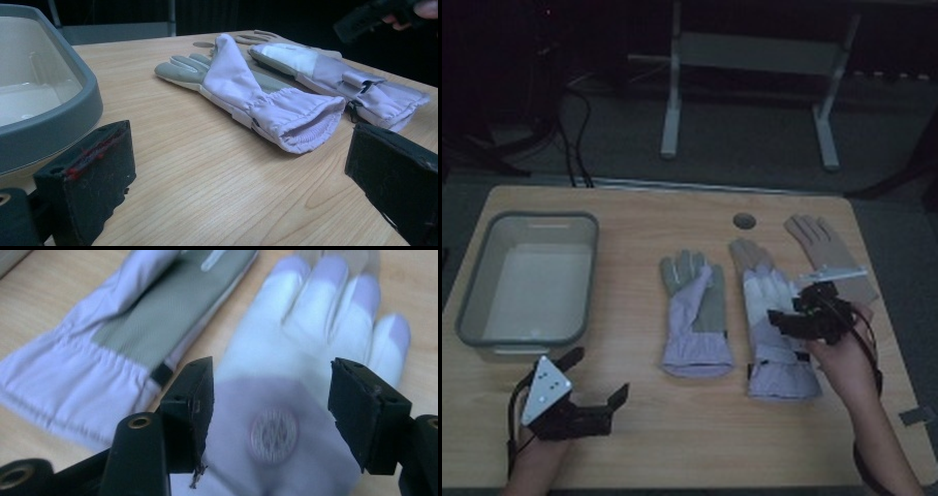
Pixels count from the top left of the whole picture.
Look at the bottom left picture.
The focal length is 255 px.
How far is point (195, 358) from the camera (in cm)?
20.8
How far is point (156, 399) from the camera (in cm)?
19.4
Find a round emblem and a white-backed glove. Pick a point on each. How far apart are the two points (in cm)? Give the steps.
Round emblem: pixel (275, 435), depth: about 13.3 cm
White-backed glove: pixel (309, 343), depth: about 14.8 cm
Difference in the image plane: about 5.4 cm
Depth difference = 14.8 - 13.3 = 1.5 cm
Distance = sqrt(difference in the image plane^2 + depth difference^2) = sqrt(5.4^2 + 1.5^2) = 5.6 cm
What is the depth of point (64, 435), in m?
0.149
